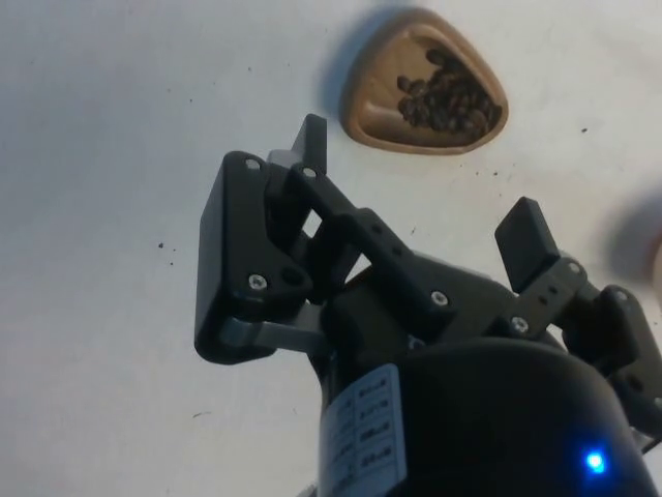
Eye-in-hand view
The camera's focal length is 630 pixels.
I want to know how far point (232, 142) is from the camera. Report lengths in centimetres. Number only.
36.8
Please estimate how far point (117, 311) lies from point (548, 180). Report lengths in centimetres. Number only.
30.7
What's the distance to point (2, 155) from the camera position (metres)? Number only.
0.358
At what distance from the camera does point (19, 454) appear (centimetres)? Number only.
54.7
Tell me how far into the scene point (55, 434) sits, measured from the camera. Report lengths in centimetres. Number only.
53.3
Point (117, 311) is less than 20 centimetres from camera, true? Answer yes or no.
no
